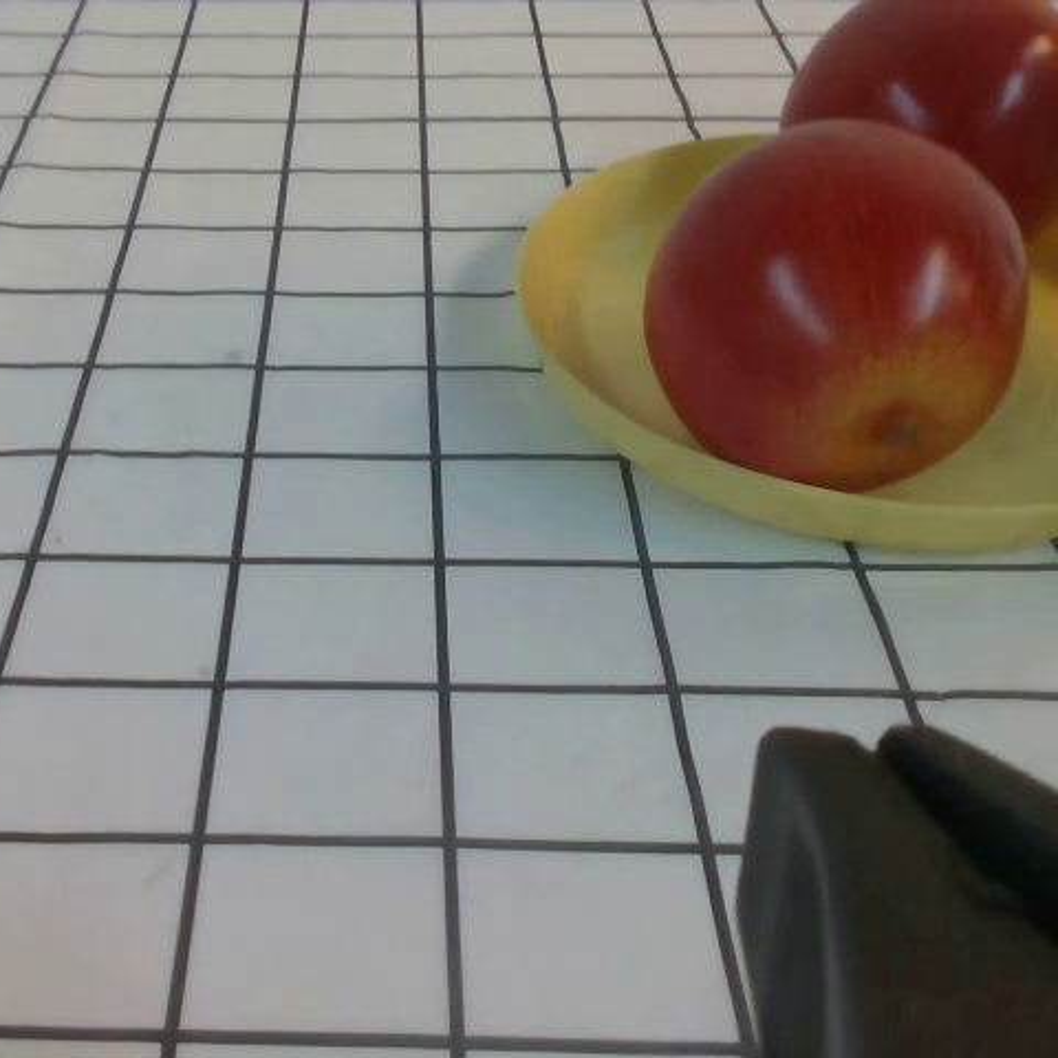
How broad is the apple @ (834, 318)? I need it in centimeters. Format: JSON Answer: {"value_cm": 8.0}
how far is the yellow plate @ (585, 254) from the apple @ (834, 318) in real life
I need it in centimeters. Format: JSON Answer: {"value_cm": 13.2}
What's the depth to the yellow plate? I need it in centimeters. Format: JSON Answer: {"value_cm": 39.7}
